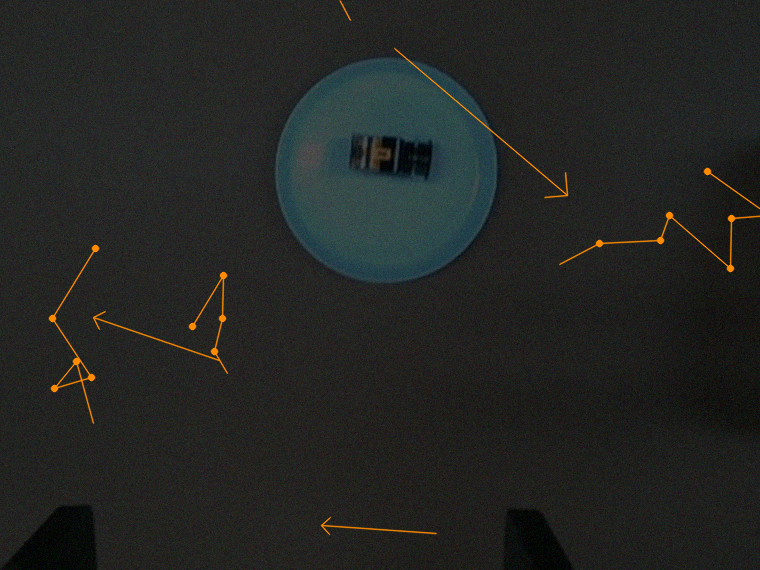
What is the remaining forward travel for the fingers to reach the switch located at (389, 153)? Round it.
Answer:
approx. 0.41 metres
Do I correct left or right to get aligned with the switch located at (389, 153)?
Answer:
right
